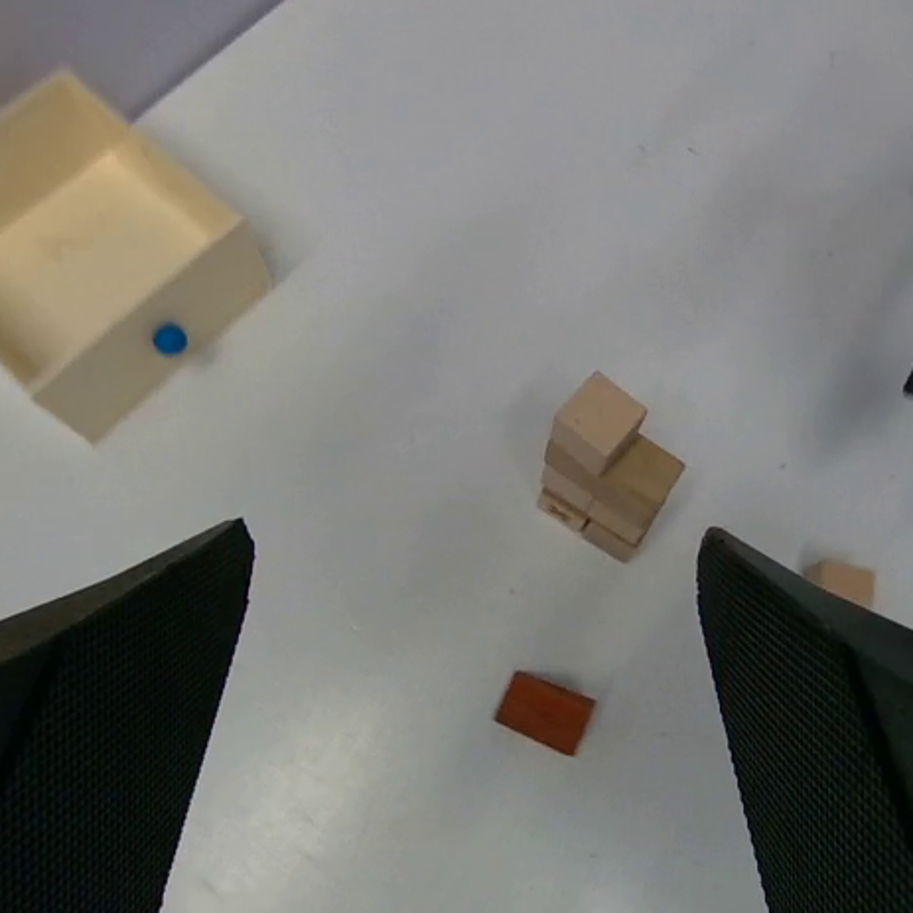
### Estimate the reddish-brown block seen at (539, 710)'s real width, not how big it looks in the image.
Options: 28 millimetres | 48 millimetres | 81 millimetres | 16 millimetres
28 millimetres

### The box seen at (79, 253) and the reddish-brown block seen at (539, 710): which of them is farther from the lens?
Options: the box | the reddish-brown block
the box

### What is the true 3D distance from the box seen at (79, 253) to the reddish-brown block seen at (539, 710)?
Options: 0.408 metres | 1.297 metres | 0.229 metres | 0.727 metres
0.408 metres

